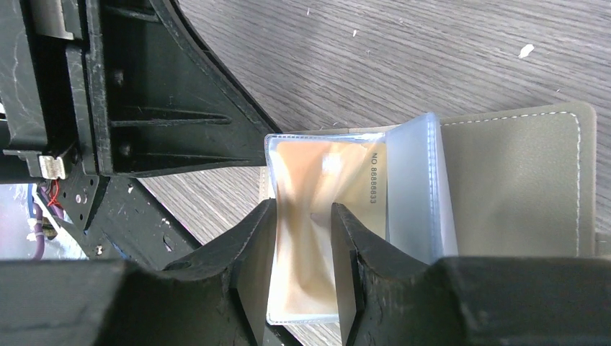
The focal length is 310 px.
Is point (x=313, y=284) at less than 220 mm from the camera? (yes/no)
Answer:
Yes
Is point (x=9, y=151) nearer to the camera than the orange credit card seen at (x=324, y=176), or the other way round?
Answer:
Point (x=9, y=151)
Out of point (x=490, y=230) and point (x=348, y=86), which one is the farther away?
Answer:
Point (x=348, y=86)
